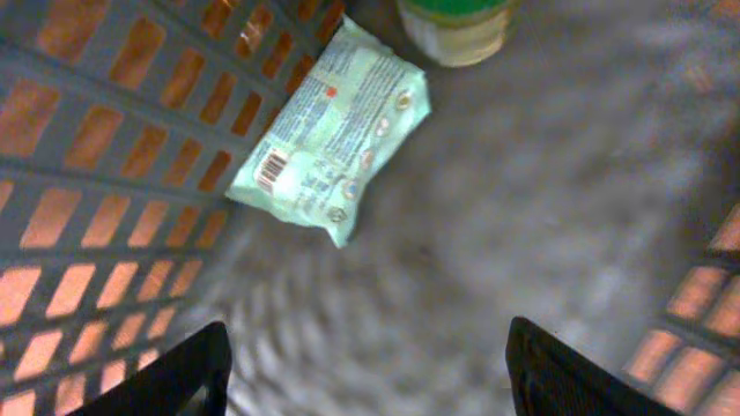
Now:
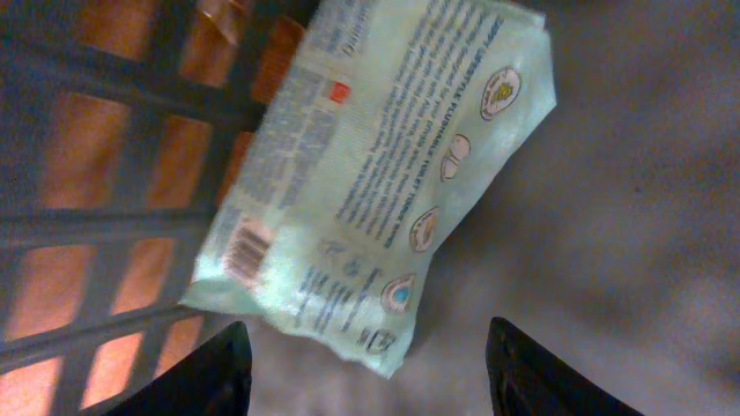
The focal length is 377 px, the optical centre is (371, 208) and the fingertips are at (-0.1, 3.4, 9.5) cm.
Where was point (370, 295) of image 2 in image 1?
[337, 187]
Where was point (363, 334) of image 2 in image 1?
[331, 210]
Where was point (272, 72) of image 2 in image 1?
[297, 77]
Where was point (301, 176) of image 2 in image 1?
[307, 129]
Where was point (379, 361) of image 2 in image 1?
[336, 229]
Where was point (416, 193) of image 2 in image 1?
[364, 139]
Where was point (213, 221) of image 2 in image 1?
[253, 149]
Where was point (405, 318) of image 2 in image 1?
[352, 204]
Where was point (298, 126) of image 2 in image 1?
[309, 105]
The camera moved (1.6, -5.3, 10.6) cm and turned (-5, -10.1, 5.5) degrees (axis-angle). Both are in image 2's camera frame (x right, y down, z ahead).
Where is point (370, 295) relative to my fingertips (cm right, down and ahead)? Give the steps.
In image 1: (337, 187)
Lens distortion: small
With the camera's turn undone = (337, 187) rotated by (5, 10.1, -5.5) degrees = (400, 154)
Shift in y = 154 - 295 = -141 px
Pixels from centre = 154 - 208 = -54 px
Depth = (focal length · move down - pixels from centre · move ahead) / shift = (377 · (-5.3) - (-54) · 10.6) / (-141) = (-1998.1 - (-572.4)) / (-141) = -1425.7 / (-141) = 10.1 cm
Right of the camera = (x - centre x) · depth / focal length = (370 - 371) · 10.1 / 377 = 0.0 cm
Down from the camera = (y - centre y) · depth / focal length = (295 - 208) · 10.1 / 377 = 2.3 cm
Offset = (right, down, depth) - fingertips = (0.0, 2.3, 10.1) - (-0.1, 3.4, 9.5) = (0.1, -1.1, 0.6) cm
Would the fingertips close on that exact spot? maybe
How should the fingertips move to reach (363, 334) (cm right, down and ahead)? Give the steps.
In image 1: (331, 210)
Lens distortion: small
With the camera's turn undone = (331, 210) rotated by (5, 10.1, -5.5) degrees = (396, 178)
Shift in y = 178 - 334 = -156 px
Pixels from centre = 178 - 208 = -30 px
Depth = (focal length · move down - pixels from centre · move ahead) / shift = (377 · (-5.3) - (-30) · 10.6) / (-156) = (-1998.1 - (-318)) / (-156) = -1680.1 / (-156) = 10.8 cm
Right of the camera = (x - centre x) · depth / focal length = (363 - 371) · 10.8 / 377 = -0.2 cm
Down from the camera = (y - centre y) · depth / focal length = (334 - 208) · 10.8 / 377 = 3.6 cm
Offset = (right, down, depth) - fingertips = (-0.2, 3.6, 10.8) - (-0.1, 3.4, 9.5) = (-0.1, 0.2, 1.3) cm
Would the fingertips close on that exact spot? maybe
